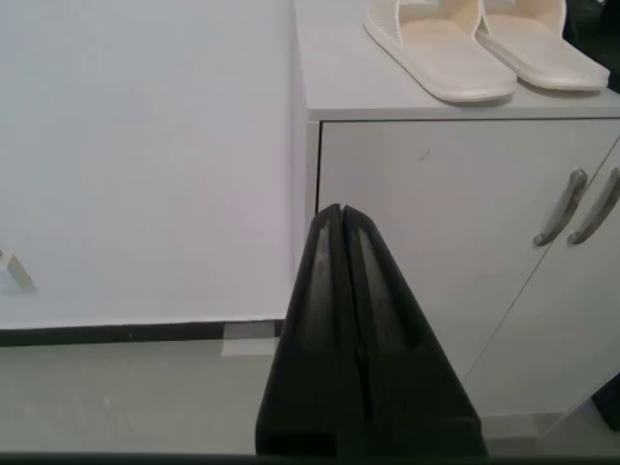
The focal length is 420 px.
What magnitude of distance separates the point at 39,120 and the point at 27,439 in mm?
581

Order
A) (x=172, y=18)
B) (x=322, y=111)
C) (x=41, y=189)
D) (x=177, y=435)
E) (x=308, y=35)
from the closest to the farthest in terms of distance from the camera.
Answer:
1. (x=322, y=111)
2. (x=308, y=35)
3. (x=172, y=18)
4. (x=41, y=189)
5. (x=177, y=435)

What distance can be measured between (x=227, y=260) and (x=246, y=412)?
0.304m

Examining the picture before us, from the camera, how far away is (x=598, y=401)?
82.2 centimetres

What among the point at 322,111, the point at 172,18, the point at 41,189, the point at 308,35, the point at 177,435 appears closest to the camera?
the point at 322,111

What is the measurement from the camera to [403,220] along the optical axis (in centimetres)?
33.7

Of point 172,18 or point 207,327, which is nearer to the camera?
point 172,18

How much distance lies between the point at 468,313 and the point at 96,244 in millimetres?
572

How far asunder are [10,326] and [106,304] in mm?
212

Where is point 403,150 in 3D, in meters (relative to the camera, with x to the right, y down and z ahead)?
(0.063, -0.056, 0.289)

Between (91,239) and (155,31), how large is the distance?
0.357m

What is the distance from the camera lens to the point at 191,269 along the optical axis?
2.426ft

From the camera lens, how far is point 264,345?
88.5 centimetres

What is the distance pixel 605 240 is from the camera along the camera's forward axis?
0.389m

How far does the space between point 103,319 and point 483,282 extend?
71.9 centimetres

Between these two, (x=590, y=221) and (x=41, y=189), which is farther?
(x=41, y=189)

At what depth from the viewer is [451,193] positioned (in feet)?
1.060

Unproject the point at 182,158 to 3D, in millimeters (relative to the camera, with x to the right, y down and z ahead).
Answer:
(-177, -103, 583)

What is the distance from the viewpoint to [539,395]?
0.651 m

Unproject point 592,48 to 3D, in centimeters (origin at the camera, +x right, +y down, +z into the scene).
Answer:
(21.6, -14.1, 32.3)

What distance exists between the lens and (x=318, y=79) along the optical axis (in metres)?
0.287

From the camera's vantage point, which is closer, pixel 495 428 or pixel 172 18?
pixel 172 18

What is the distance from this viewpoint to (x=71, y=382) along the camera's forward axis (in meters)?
0.815
